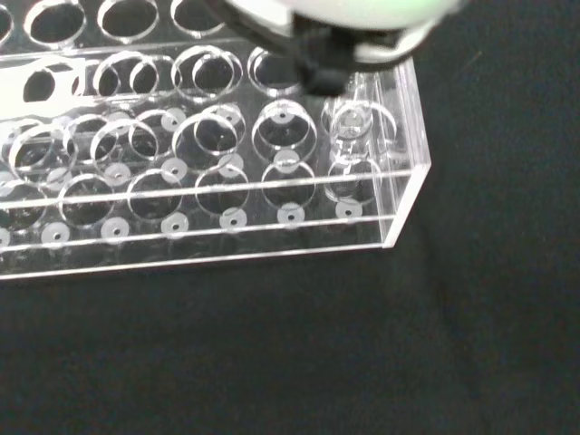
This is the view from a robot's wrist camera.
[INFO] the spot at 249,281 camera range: 225 mm
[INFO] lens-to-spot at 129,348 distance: 216 mm
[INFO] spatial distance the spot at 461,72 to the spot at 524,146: 46 mm
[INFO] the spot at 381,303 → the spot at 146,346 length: 94 mm
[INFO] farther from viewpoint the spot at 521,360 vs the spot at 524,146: the spot at 524,146
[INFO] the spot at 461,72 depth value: 261 mm
